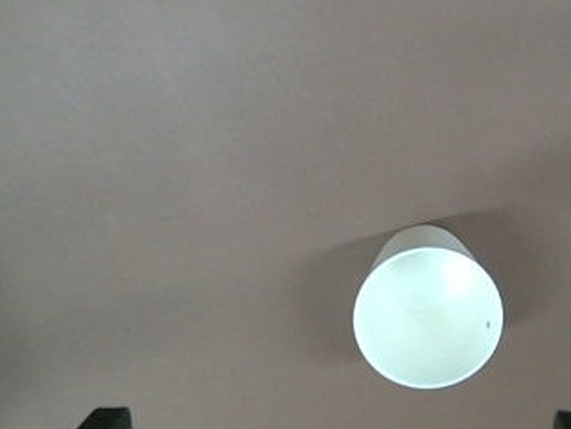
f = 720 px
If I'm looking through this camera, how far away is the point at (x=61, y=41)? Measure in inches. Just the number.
17.5
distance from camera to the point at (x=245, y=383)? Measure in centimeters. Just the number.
48.4
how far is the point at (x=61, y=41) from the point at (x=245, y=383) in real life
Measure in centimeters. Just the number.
24.4
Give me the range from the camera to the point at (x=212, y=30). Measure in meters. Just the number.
0.429
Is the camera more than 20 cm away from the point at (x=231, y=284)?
yes
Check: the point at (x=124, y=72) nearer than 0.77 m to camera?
yes
